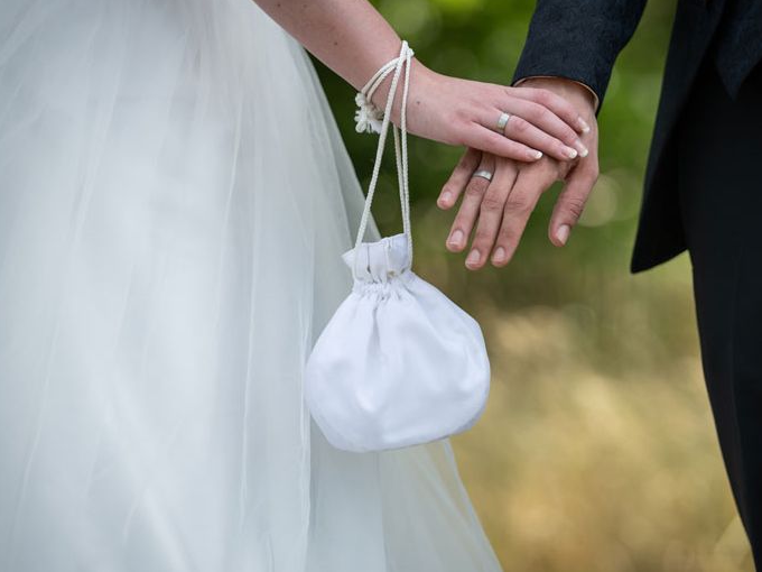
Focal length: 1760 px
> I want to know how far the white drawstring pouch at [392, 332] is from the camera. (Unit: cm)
144.0 centimetres
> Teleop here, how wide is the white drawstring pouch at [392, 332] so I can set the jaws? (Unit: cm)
13.2 centimetres
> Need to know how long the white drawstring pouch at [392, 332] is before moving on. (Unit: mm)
330 millimetres
